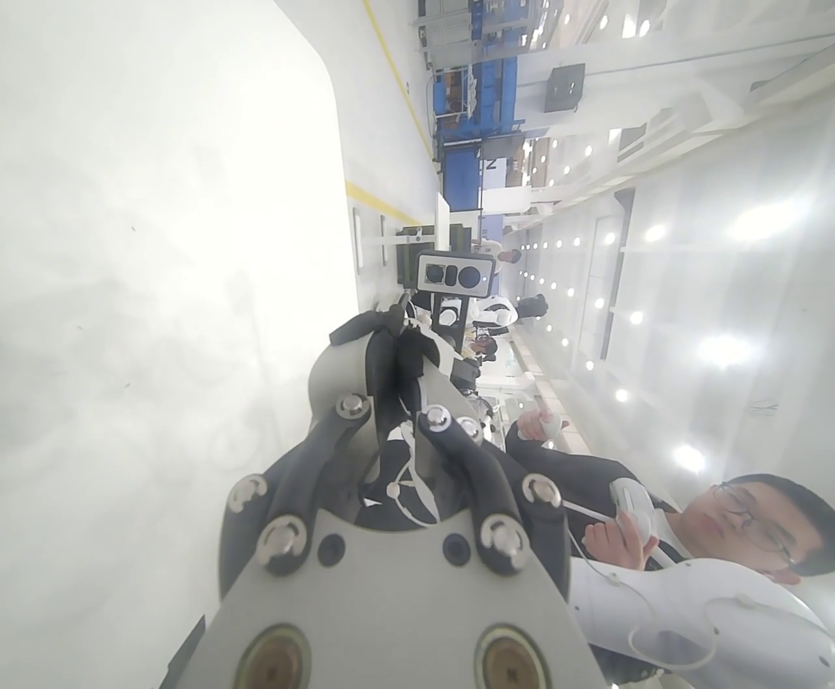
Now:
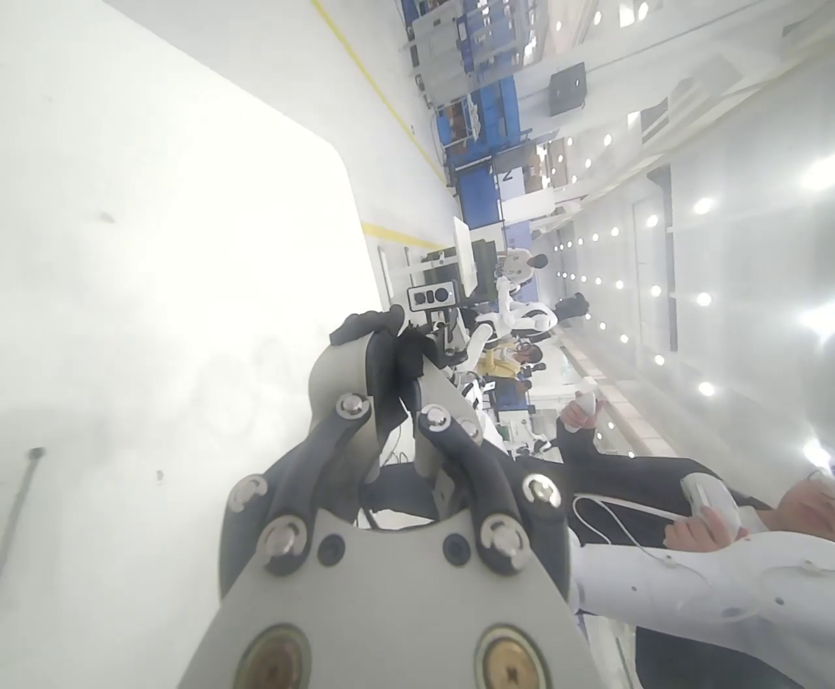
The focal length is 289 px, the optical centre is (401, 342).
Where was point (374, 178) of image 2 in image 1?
[358, 130]
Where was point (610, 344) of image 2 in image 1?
[552, 345]
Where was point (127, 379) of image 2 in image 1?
out of view
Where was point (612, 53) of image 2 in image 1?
[610, 63]
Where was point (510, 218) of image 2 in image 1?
[487, 208]
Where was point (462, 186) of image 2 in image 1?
[447, 164]
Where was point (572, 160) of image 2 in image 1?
[553, 163]
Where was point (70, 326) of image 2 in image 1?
out of view
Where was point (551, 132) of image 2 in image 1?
[541, 129]
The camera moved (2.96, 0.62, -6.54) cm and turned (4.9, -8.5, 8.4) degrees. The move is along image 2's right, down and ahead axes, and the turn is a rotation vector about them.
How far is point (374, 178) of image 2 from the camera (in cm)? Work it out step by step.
In image 1: (358, 130)
Lens distortion: small
With the camera's turn undone = (358, 130) rotated by (-4.9, 8.5, -8.4) degrees = (376, 174)
Parallax in y = 174 - 178 = -4 px, too small to triangulate
Depth by eye: about 247.0 cm
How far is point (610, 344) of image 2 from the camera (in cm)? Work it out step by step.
In image 1: (552, 345)
Lens distortion: small
With the camera's turn undone = (552, 345) rotated by (-4.9, 8.5, -8.4) degrees = (612, 344)
Parallax in x = 612 - 610 = 2 px, too small to triangulate
Depth by eye: about 624.5 cm
